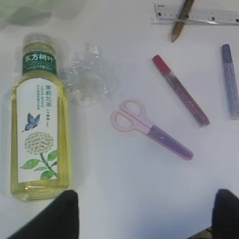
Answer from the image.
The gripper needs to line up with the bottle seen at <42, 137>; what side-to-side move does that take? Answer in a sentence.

The side-to-side move that centers the gripper on the bottle seen at <42, 137> is 10.8 cm to the left.

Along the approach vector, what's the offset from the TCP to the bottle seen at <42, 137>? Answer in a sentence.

Depth-wise, along the approach, the bottle seen at <42, 137> lies in front of the fingers by 19.7 cm.

